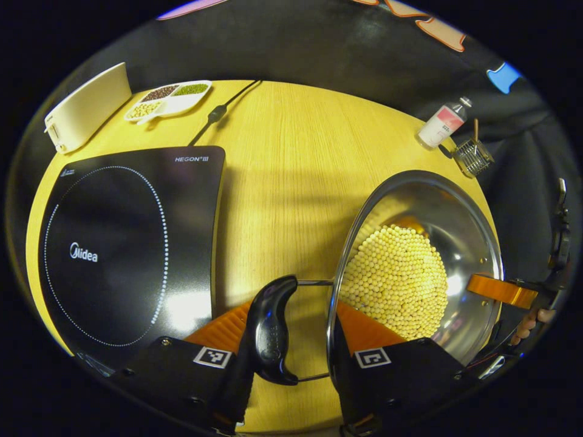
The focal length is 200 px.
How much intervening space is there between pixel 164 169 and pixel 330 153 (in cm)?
20.8

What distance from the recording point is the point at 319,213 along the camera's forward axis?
0.213m

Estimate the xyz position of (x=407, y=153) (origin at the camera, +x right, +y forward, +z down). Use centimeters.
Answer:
(21.9, 30.2, -14.3)

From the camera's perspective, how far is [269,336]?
86 mm

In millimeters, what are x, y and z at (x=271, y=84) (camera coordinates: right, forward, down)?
(-43, 314, -322)

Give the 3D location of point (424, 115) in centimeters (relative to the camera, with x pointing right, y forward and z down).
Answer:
(37.2, 37.5, -33.8)

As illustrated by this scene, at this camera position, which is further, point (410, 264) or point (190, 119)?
point (190, 119)

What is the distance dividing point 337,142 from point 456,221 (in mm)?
210

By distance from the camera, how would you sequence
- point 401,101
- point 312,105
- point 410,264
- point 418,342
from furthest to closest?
point 401,101 > point 312,105 > point 410,264 > point 418,342

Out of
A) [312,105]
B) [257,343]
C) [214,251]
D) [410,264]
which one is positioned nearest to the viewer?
[257,343]

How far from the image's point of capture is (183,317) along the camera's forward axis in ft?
0.349

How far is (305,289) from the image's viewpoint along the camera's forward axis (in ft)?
0.562

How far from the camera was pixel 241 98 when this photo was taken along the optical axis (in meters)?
0.277

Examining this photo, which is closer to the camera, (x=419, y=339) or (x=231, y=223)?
(x=419, y=339)

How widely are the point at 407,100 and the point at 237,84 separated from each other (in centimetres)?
41.0

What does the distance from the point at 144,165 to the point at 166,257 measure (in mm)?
110

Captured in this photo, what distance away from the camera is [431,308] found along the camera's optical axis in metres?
0.160

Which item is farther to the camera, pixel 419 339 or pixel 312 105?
pixel 312 105

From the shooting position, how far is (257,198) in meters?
0.206

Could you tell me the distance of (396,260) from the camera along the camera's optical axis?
0.596 feet

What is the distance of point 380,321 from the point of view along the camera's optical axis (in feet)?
0.485

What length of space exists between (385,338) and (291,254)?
129 mm

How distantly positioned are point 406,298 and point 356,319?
104 mm
